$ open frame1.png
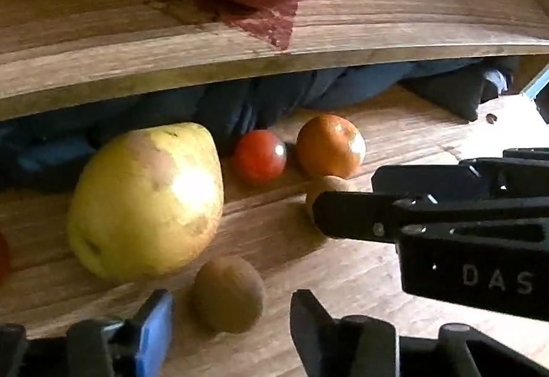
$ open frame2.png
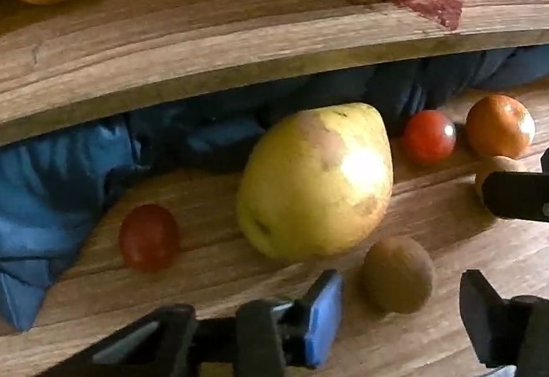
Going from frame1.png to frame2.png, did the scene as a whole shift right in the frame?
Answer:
yes
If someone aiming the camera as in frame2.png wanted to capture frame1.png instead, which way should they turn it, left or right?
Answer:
right
